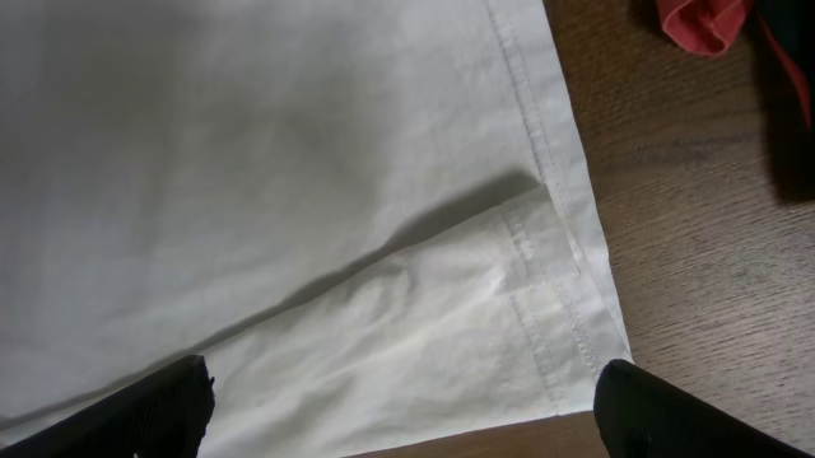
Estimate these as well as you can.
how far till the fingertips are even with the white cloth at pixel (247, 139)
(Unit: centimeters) 13.8 cm
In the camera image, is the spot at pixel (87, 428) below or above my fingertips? below
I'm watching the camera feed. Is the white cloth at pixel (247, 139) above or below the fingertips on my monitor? above
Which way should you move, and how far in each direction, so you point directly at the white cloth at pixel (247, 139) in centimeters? 8.1 cm to the left, 2.5 cm up
